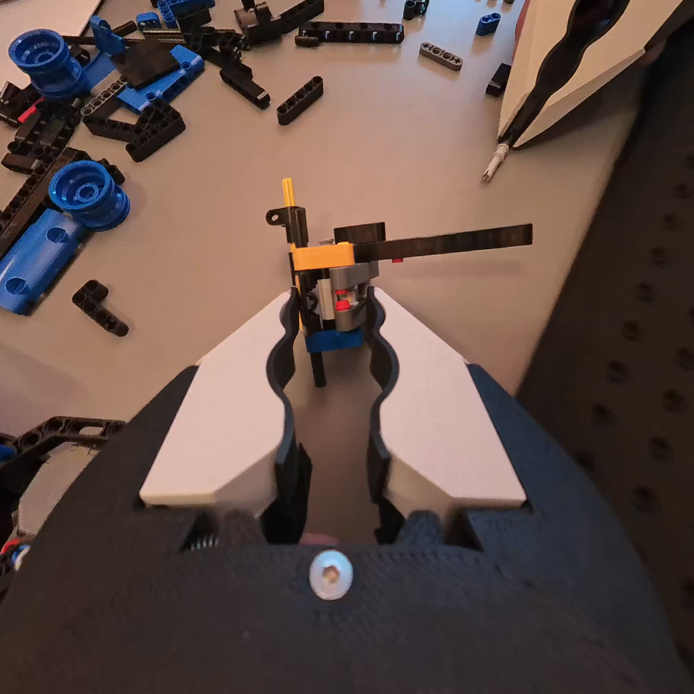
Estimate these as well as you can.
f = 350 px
Q1. Pixel (x=247, y=263) closer than 10 cm to the lens? Return a boolean.
A1. False

Q2. How far does the camera sit from pixel (x=492, y=280)?
A2. The camera is 18.9 cm from pixel (x=492, y=280).

Q3. So how much further back is pixel (x=95, y=24) than pixel (x=11, y=616), then?
A3. 15.2 cm more distance.

Q4. Now find how far pixel (x=492, y=280) is from pixel (x=95, y=24).
A4. Around 28.3 cm, point to point.

Q5. From the camera's point of view, how much farther is pixel (x=316, y=305) than pixel (x=124, y=659)?
A5. It's 10.0 cm farther away.

